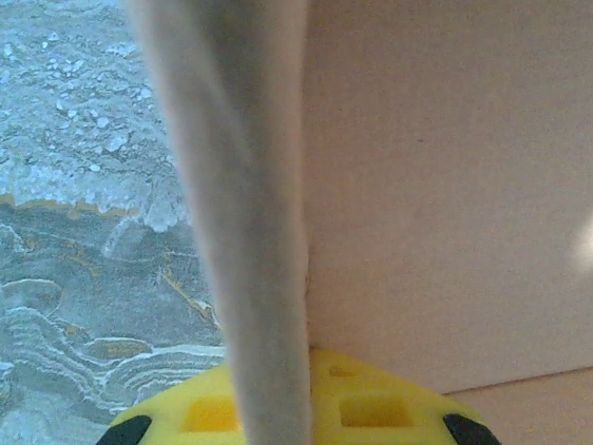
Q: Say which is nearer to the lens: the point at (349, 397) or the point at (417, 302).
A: point at (349, 397)
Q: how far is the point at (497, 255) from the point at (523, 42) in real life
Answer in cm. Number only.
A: 5.7
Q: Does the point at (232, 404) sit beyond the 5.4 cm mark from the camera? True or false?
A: True.
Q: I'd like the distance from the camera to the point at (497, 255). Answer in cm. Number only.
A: 10.1
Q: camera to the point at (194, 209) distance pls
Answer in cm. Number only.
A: 10.6
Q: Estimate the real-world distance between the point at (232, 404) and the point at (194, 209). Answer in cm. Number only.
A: 5.2
